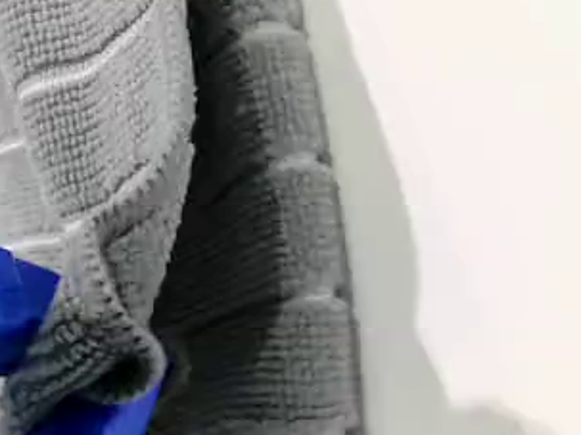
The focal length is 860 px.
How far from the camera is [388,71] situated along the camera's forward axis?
0.536ft

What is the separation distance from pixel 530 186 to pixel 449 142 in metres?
0.02

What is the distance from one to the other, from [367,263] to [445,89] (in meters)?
0.04

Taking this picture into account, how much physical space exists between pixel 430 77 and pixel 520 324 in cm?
4.6

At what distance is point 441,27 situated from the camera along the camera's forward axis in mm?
156

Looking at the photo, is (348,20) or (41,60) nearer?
(41,60)

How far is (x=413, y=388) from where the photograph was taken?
160mm

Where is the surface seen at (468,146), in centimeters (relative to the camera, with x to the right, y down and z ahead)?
(3.0, -1.2, 15.3)

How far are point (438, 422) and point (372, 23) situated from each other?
0.243ft

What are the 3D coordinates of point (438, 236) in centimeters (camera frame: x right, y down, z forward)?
(2.6, 0.4, 15.7)

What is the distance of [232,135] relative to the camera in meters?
0.16

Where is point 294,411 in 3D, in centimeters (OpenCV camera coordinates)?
(0.1, 3.4, 14.9)

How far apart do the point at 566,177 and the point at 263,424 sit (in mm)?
64

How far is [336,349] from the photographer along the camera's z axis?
6.06 inches

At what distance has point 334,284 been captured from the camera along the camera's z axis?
0.16 m

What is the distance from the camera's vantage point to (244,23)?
0.532 ft

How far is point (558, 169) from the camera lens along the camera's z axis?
0.14 m

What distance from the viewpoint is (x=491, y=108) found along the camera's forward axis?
0.15 m

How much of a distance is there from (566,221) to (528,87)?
0.89 inches

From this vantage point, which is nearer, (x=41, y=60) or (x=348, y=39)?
(x=41, y=60)
